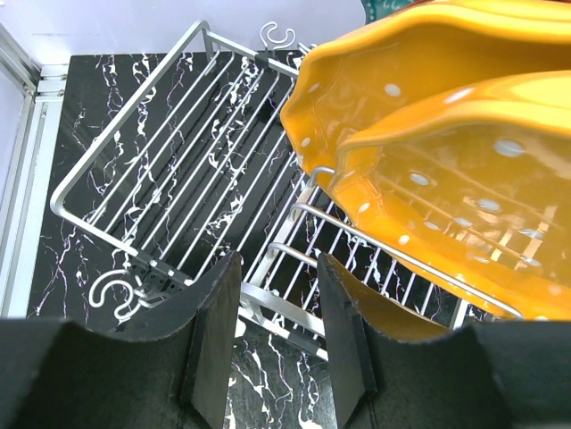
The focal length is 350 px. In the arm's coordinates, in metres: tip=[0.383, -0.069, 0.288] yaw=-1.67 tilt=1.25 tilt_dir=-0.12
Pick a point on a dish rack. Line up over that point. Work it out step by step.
Dish rack: at (167, 212)
Where the gripper would land: (272, 324)
Error right in the picture ≈ -0.137 m
Error up in the picture ≈ 0.136 m
Picture right, in the arm's axes = (cos(yaw), sin(yaw)) = (cos(-1.67), sin(-1.67)) = (-0.099, -0.995)
Picture up, in the arm's axes = (-sin(yaw), cos(yaw)) = (0.995, -0.099)
Move = error right * picture right + error up * picture up = -0.137 * (-0.099, -0.995) + 0.136 * (0.995, -0.099) = (0.149, 0.123) m
Target = tip + move = (0.383, -0.069) + (0.149, 0.123) = (0.532, 0.054) m
Distance to move = sqrt(0.149^2 + 0.123^2) = 0.193 m
Lined up before the move (within 0.02 m)? 0.193 >= 0.02, so no
